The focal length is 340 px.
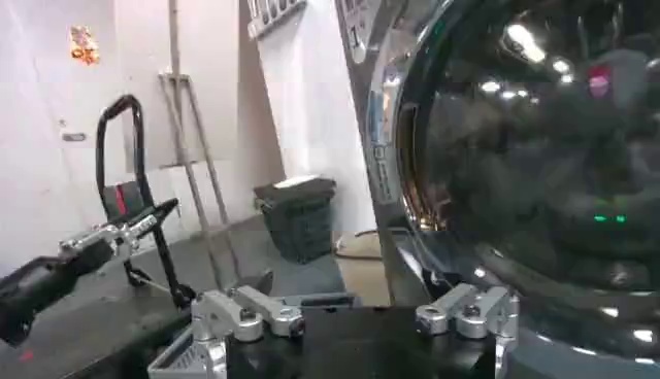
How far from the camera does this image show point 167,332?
0.961 m

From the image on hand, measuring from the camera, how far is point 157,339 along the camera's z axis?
929mm
